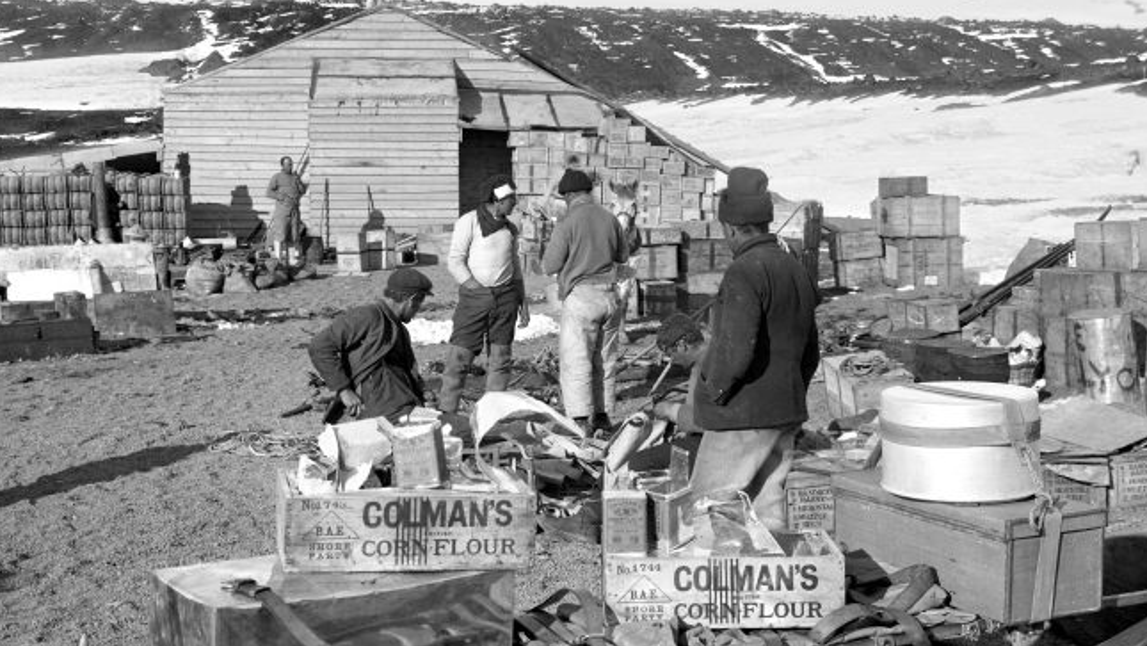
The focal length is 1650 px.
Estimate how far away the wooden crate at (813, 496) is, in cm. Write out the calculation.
Opposite edges: (810, 468), (810, 530)
True size ~ 24.7 cm
Size in the image = 530 - 468 = 62 px
Depth = focal length * true size / size in the image = 1650 * 24.7 / 62 = 657.3 cm
